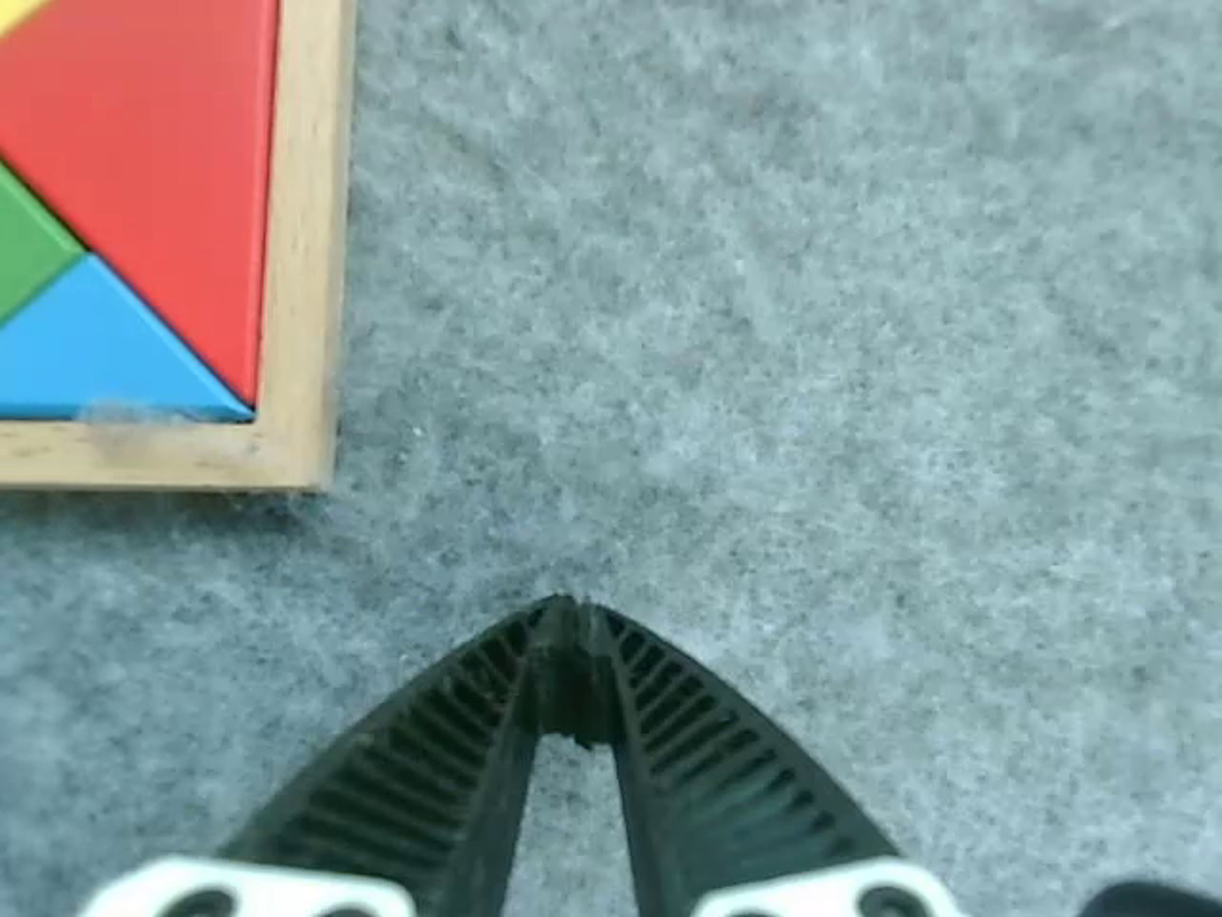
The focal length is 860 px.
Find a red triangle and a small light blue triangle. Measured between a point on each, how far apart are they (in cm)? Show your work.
Red triangle: pixel (134, 100), depth: about 13.0 cm
Small light blue triangle: pixel (86, 352), depth: about 12.4 cm
Difference across the image: about 3.9 cm
Depth difference = 13.0 - 12.4 = 0.6 cm
Straight-line distance = sqrt(difference across the image^2 + depth difference^2) = sqrt(3.9^2 + 0.6^2) = 3.9 cm
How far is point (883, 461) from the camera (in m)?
0.141
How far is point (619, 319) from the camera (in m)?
0.140
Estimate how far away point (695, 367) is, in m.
0.140
